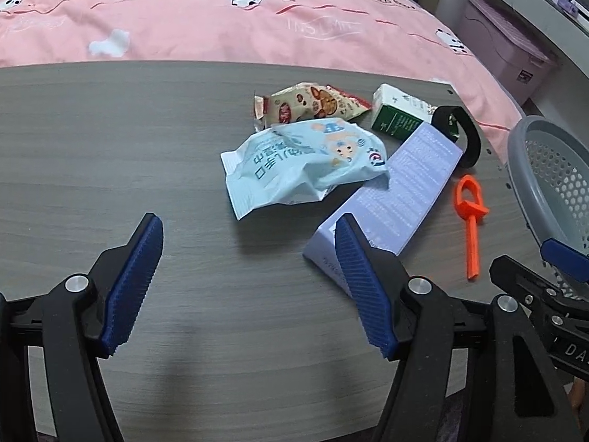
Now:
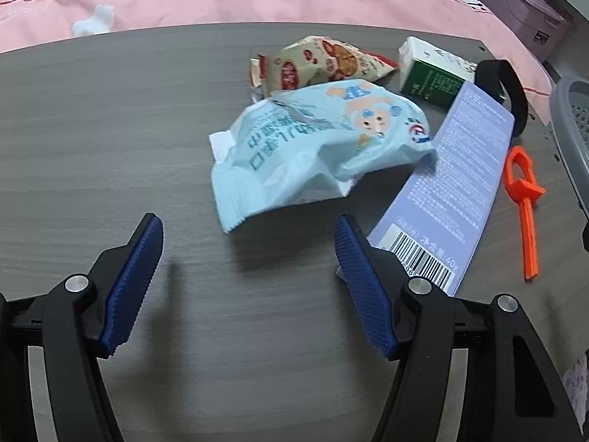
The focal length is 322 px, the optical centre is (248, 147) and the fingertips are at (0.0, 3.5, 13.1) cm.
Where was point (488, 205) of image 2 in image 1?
[423, 213]
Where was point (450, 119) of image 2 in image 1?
[402, 150]
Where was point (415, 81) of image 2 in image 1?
[383, 120]
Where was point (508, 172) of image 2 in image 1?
[458, 195]
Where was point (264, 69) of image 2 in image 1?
[267, 107]
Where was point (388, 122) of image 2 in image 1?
[355, 150]
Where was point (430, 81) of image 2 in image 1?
[395, 121]
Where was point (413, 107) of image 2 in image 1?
[375, 140]
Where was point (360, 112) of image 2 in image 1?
[335, 142]
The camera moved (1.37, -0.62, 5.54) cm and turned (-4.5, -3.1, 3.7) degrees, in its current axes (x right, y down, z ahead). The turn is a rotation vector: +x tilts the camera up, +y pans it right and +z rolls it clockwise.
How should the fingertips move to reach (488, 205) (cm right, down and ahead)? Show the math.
Same point in image 1: (423, 213)
Lens distortion: too large to triangulate
Estimated depth ≈ 11.8 cm
Right of the camera ≈ 11.3 cm
Down from the camera ≈ 2.7 cm
Offset = (right, down, depth) − fingertips = (11.3, 2.7, 11.8) − (0.0, 3.5, 13.1) = (11.3, -0.8, -1.3) cm
If I closed now, would that point be between the fingertips? no
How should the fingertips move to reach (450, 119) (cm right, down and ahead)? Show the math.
Same point in image 1: (402, 150)
Lens distortion: too large to triangulate
Estimated depth ≈ 15.0 cm
Right of the camera ≈ 11.0 cm
Down from the camera ≈ -1.5 cm
Offset = (right, down, depth) − fingertips = (11.0, -1.5, 15.0) − (0.0, 3.5, 13.1) = (11.0, -5.0, 1.9) cm
If I closed now, would that point be between the fingertips? no
